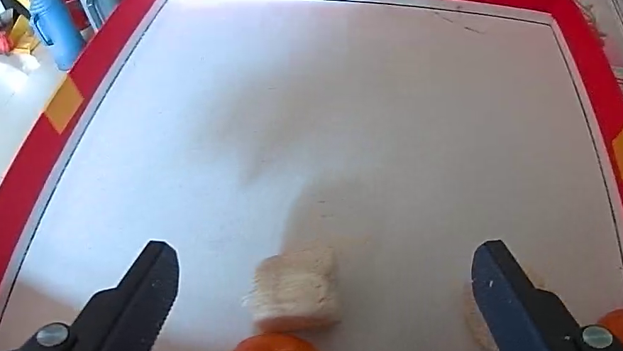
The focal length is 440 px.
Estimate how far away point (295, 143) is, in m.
0.189
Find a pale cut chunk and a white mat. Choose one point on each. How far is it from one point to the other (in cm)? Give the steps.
Pale cut chunk: pixel (296, 288), depth ≈ 12.1 cm
White mat: pixel (343, 148), depth ≈ 18.6 cm
Gap across the image ≈ 4.1 cm
Depth gap = 18.6 − 12.1 = 6.5 cm
Straight-line distance = √(gap across the image² + depth gap²) = √(4.1² + 6.5²) = 7.7 cm
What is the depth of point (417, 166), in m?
0.179
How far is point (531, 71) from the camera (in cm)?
21.5
